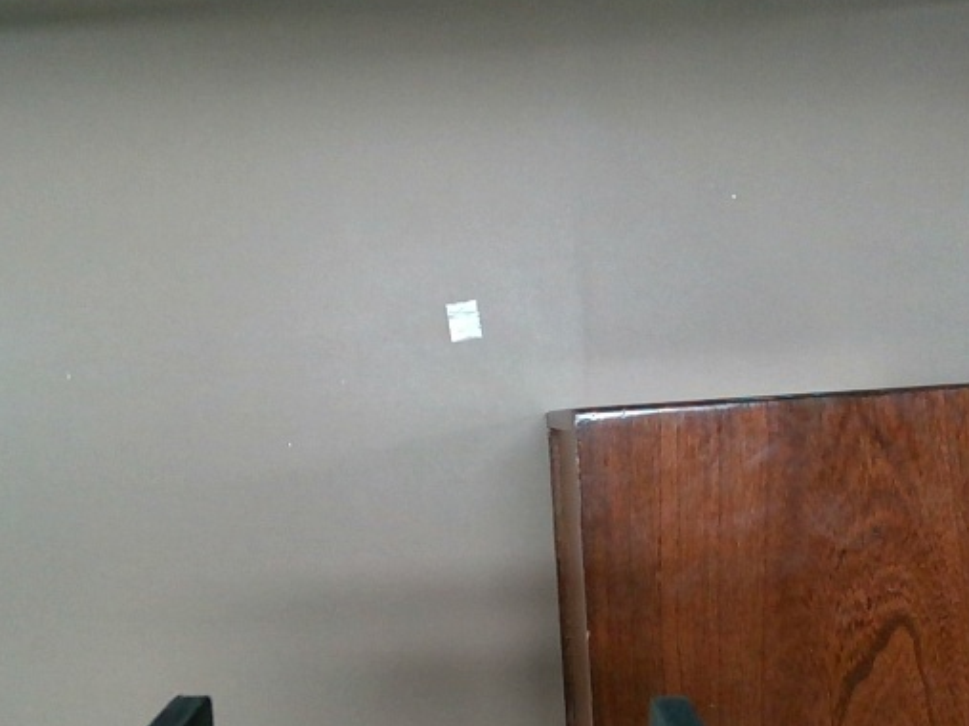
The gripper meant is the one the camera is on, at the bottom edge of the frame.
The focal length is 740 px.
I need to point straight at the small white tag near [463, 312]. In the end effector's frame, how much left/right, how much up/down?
Shift 0.3 centimetres to the left and 12.8 centimetres up.
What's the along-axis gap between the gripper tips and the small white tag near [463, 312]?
42.1 centimetres along the approach axis.
